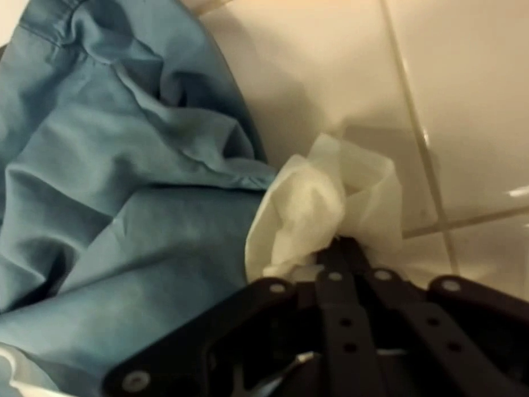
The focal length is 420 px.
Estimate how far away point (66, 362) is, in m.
0.15
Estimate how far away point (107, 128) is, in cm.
13.9
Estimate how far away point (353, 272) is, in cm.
13.3
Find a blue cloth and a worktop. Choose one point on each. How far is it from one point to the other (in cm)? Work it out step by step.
Blue cloth: pixel (117, 188), depth ≈ 14.7 cm
Worktop: pixel (499, 96), depth ≈ 14.5 cm
Offset across the image ≈ 13.7 cm
Depth offset = 14.7 − 14.5 = 0.2 cm
Distance = √(offset across the image² + depth offset²) = √(13.7² + 0.2²) = 13.7 cm
